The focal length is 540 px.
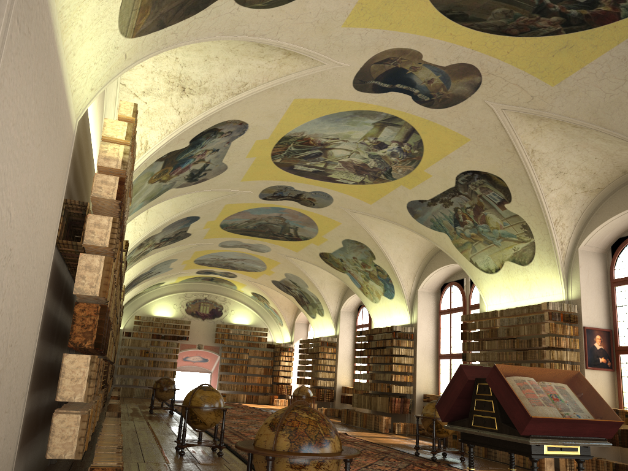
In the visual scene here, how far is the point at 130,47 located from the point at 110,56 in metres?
0.41

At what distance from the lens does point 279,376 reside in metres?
36.2

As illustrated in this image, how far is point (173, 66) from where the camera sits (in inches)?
368

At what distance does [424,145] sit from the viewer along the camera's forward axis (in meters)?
13.2

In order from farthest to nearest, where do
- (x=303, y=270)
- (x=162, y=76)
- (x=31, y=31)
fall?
(x=303, y=270) → (x=162, y=76) → (x=31, y=31)

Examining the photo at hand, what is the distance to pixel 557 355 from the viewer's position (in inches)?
498

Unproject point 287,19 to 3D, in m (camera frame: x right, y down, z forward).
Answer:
(-0.39, -3.37, 8.09)

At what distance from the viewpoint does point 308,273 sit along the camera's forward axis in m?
26.7

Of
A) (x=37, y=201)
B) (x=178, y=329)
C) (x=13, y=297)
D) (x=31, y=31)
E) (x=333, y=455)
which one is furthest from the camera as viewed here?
(x=178, y=329)

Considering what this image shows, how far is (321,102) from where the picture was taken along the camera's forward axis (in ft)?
37.6

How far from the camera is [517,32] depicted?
9011 mm

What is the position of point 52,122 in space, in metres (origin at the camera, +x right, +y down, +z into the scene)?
(-2.16, -1.02, 4.49)

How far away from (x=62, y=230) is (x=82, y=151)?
154 centimetres

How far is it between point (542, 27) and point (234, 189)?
1017 centimetres

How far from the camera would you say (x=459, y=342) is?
19.3 m

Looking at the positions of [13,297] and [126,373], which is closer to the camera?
[13,297]

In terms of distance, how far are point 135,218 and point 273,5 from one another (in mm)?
11199

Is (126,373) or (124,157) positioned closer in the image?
(124,157)

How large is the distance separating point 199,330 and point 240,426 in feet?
58.8

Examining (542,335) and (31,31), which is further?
(542,335)

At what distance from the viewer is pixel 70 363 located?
5.79 m

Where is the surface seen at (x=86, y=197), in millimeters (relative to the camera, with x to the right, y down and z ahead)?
(-3707, -801, 8846)

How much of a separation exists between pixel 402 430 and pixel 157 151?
43.9ft
